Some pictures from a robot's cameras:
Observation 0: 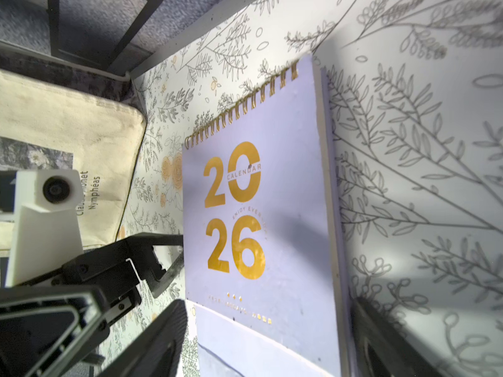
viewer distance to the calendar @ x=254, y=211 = 5 inches.
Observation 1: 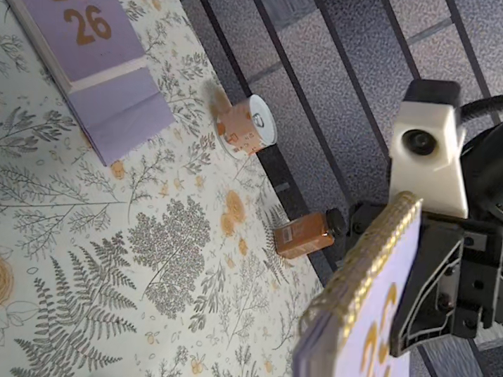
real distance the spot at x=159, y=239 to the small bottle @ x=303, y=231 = 11 inches.
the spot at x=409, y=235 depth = 9 inches.
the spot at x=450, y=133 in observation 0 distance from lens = 3 inches.
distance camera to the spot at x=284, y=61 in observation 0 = 5 inches.
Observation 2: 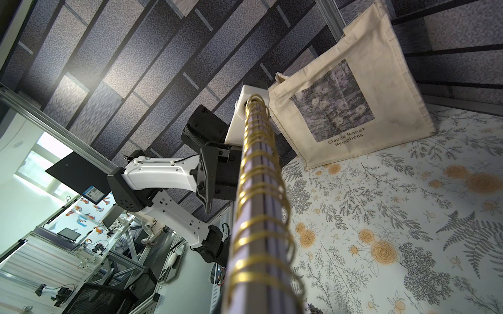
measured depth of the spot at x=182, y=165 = 14 inches.
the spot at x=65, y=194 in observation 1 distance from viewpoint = 17 inches.
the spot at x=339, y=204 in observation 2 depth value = 18 inches.
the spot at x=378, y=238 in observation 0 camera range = 4 inches.
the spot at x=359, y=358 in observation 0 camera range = 3 inches.
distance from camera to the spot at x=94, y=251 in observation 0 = 8 inches.
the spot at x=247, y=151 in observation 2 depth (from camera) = 3 inches.
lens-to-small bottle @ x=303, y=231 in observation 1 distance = 28 inches.
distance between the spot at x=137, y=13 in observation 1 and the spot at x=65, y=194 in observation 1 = 12 inches.
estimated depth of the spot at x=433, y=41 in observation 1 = 28 inches.
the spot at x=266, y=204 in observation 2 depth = 2 inches.
